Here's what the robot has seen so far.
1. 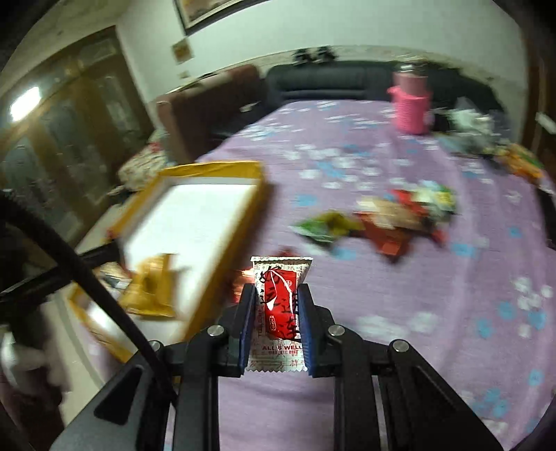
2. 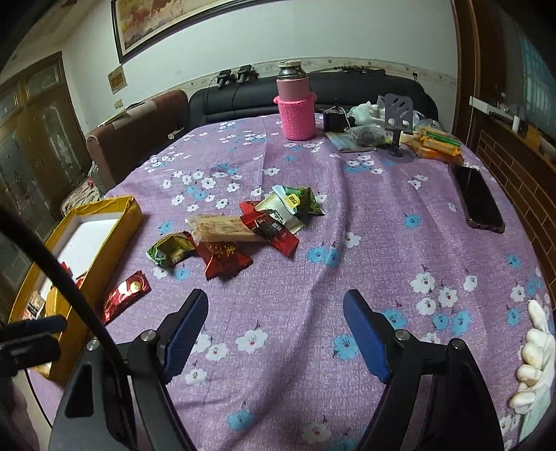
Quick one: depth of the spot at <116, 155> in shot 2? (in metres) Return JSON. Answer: {"value_m": 1.038}
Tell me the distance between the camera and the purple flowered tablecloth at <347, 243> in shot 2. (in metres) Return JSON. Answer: {"value_m": 0.223}
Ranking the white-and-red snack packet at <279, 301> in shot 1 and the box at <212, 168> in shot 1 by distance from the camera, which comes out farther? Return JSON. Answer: {"value": "box"}
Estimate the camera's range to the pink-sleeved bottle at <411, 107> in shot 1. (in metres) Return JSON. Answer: {"value_m": 0.323}
